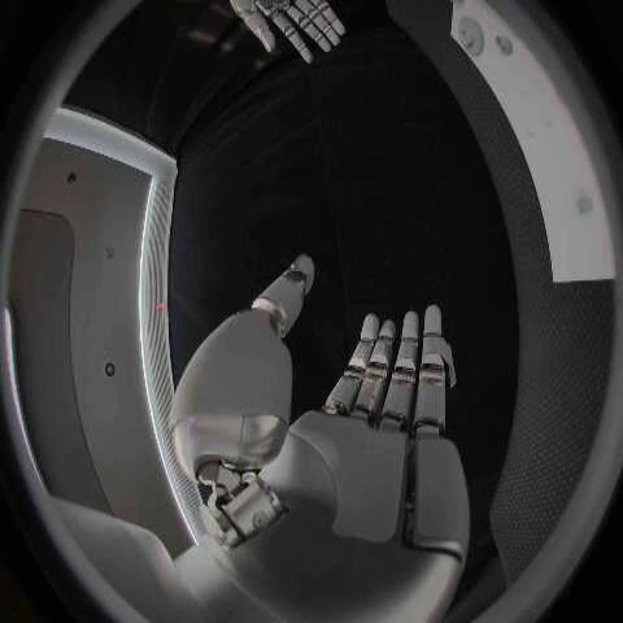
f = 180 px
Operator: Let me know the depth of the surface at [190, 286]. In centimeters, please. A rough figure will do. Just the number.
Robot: 99
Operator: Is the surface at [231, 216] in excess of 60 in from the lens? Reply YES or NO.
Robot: NO
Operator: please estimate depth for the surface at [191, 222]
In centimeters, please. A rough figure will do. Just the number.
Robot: 104
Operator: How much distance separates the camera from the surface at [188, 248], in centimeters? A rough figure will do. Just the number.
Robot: 103
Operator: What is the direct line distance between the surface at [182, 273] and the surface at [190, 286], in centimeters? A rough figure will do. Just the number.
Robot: 16
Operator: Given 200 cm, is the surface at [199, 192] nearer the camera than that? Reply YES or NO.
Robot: YES
